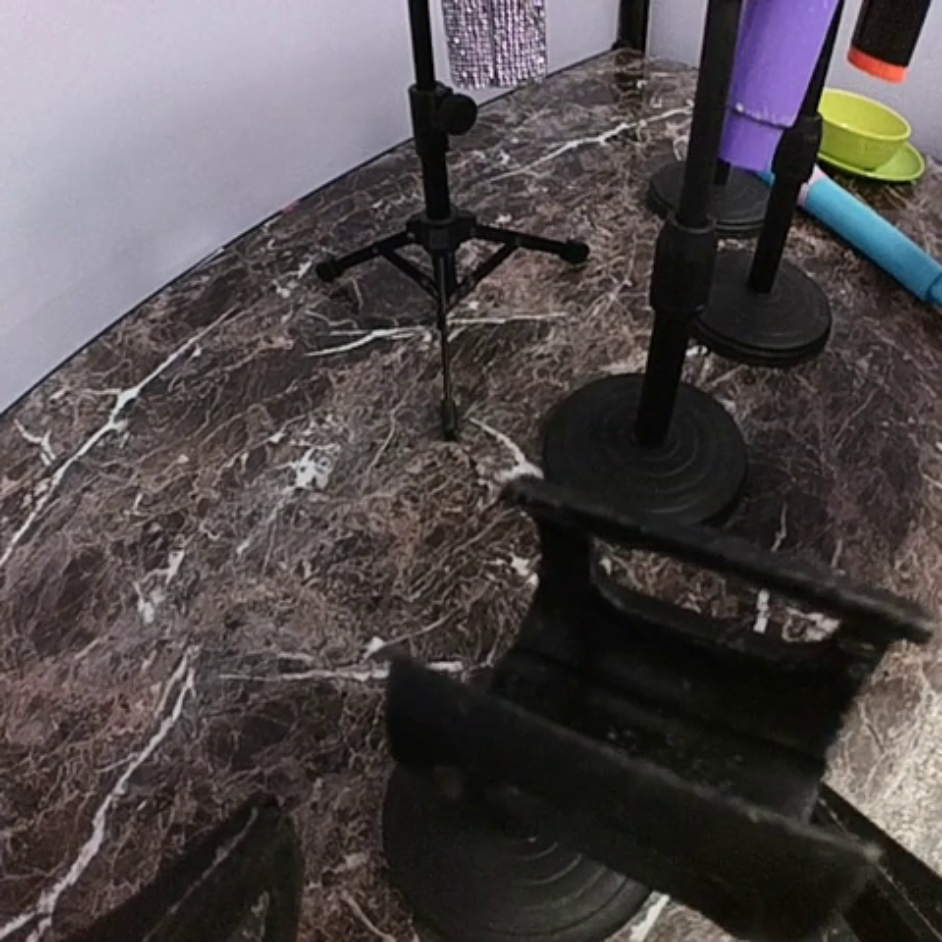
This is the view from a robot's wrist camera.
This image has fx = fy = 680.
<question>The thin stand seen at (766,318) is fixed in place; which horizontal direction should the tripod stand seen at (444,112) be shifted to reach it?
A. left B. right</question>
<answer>B</answer>
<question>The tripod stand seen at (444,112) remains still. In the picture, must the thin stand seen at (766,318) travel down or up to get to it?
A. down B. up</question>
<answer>B</answer>
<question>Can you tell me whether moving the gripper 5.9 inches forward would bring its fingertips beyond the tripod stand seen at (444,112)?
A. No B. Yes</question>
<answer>A</answer>
